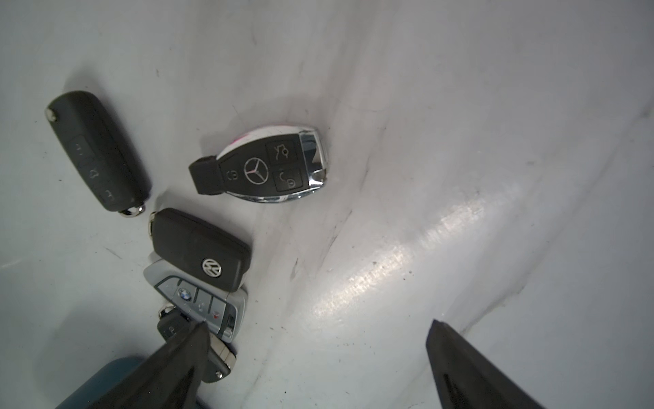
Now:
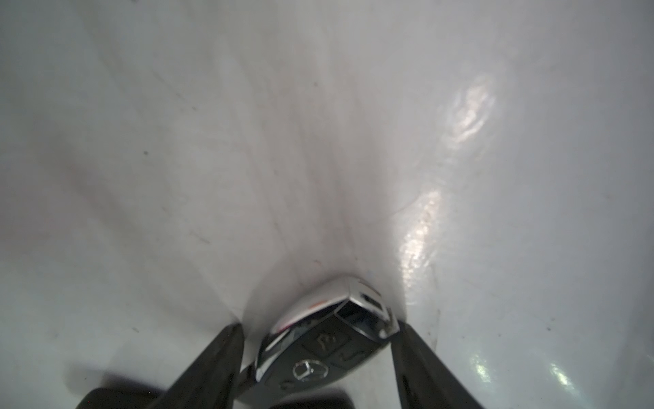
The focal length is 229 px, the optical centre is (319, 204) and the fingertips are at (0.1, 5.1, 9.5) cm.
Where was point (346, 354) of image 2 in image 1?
[286, 174]
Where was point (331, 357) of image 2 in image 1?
[276, 167]
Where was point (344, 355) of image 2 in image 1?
[284, 174]
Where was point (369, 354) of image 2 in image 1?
[297, 188]
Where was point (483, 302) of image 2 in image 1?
[379, 222]
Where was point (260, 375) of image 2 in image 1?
[222, 154]
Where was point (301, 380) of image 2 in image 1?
[245, 176]
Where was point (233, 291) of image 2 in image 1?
[244, 94]
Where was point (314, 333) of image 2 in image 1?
[279, 139]
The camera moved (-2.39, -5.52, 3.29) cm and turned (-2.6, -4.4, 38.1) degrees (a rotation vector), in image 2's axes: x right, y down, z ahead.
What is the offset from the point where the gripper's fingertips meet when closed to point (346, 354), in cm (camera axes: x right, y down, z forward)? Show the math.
Same point in image 1: (286, 174)
Lens distortion: small, but non-square pixels can throw off triangulation
Estimated depth ≈ 7.7 cm
Right of the camera ≈ 0.9 cm
Down from the camera ≈ 4.7 cm
From the fingertips = (right, down, depth) − fingertips = (0.9, 4.7, 7.7) − (0.1, 5.1, 9.5) = (0.8, -0.4, -1.8) cm
Between the fingers? maybe
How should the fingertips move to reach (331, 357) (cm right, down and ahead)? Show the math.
Same point in image 1: (276, 167)
Lens distortion: small, but non-square pixels can throw off triangulation
Estimated depth ≈ 7.7 cm
Right of the camera ≈ 0.4 cm
Down from the camera ≈ 4.8 cm
From the fingertips = (right, down, depth) − fingertips = (0.4, 4.8, 7.7) − (0.1, 5.1, 9.5) = (0.3, -0.3, -1.8) cm
Between the fingers? maybe
